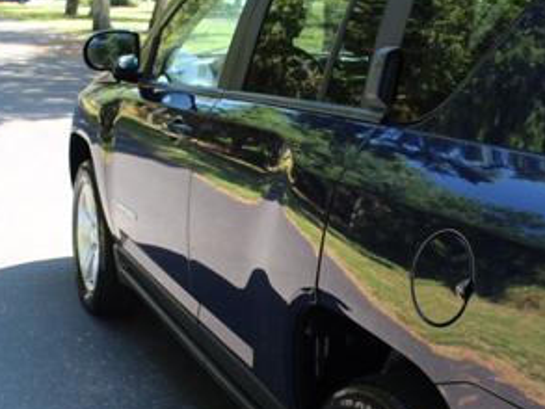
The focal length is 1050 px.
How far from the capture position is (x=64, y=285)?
20.5 feet

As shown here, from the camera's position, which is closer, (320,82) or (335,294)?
(335,294)

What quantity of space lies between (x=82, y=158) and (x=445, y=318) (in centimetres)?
393

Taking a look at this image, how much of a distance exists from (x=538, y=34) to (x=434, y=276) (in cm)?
56

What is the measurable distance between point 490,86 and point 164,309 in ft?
7.31

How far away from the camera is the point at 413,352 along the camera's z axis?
230 centimetres

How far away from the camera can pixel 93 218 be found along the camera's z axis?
5425mm

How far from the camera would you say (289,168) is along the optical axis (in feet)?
9.73

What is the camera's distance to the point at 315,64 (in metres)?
3.22

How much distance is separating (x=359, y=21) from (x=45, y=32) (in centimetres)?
3284

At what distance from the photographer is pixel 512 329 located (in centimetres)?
201

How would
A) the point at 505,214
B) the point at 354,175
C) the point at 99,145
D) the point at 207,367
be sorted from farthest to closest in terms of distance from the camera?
the point at 99,145 → the point at 207,367 → the point at 354,175 → the point at 505,214

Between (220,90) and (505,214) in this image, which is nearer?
(505,214)

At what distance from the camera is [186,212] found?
381cm

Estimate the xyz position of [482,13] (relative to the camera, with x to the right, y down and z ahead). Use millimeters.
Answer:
(490, -443, 2479)

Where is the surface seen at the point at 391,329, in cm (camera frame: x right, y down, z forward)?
(27, 29, 238)

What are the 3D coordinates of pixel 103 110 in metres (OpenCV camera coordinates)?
(-0.82, -0.45, 5.09)

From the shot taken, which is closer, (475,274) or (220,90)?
(475,274)

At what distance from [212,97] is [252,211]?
74cm

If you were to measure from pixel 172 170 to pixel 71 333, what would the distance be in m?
1.71

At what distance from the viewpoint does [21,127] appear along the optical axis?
1299 cm

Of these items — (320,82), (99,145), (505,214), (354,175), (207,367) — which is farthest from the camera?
(99,145)

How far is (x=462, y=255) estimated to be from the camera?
2.16 m
